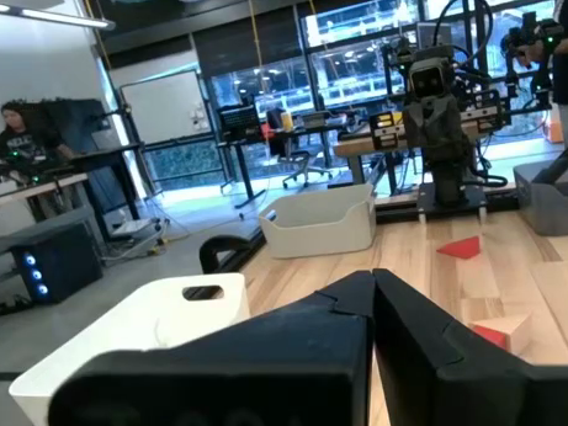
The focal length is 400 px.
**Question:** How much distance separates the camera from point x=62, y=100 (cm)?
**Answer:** 423.1 centimeters.

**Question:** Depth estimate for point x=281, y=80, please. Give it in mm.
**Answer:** 4322 millimeters.

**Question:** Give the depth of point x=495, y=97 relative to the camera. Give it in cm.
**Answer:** 54.2 centimeters.

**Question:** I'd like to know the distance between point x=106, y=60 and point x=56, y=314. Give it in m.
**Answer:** 2.995 meters.

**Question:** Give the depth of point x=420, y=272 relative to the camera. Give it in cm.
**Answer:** 53.8 centimeters.

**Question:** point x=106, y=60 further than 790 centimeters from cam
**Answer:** No.

